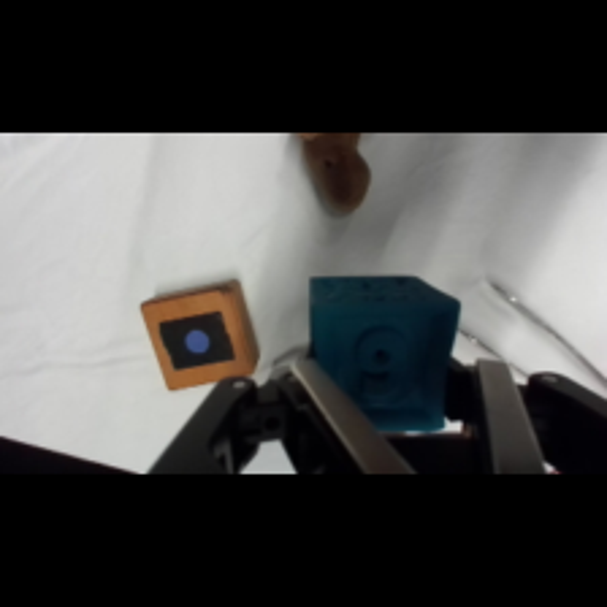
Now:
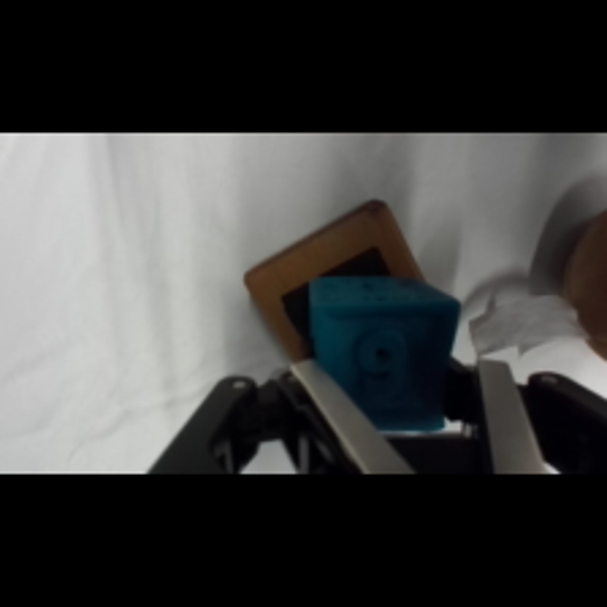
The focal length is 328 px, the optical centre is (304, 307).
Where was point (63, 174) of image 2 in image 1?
[49, 203]
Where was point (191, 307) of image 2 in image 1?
[109, 308]
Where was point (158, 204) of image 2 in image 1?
[106, 240]
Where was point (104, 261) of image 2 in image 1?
[60, 262]
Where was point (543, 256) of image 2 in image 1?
hidden
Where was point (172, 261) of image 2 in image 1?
[105, 276]
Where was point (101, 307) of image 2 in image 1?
[49, 290]
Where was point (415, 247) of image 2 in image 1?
[259, 314]
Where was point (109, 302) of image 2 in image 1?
[55, 288]
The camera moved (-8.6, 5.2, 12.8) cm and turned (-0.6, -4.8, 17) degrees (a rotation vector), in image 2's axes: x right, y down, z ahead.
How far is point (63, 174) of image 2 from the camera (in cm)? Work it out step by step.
Match in image 1: (49, 203)
Lens distortion: small
Without the rotation = (49, 203) rotated by (0.6, 4.8, -17) degrees = (72, 276)
Disparity in y = 276 − 174 = 102 px
Pixels from centre = 276 − 307 = -31 px
Depth = (focal length × move down − pixels from centre × move ahead) ÷ disparity = (328 × 5.2 − (-31) × 12.8) ÷ 102 = (1705.6 − (-396.8)) ÷ 102 = 2102.4 ÷ 102 = 20.6 cm
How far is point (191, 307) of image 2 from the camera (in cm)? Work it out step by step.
Match in image 1: (109, 308)
Lens distortion: small
Without the rotation = (109, 308) rotated by (0.6, 4.8, -17) degrees = (152, 355)
Disparity in y = 355 − 307 = 48 px
Pixels from centre = 355 − 307 = 48 px
Depth = (focal length × move down − pixels from centre × move ahead) ÷ disparity = (328 × 5.2 − 48 × 12.8) ÷ 48 = (1705.6 − 614.4) ÷ 48 = 1091.2 ÷ 48 = 22.7 cm
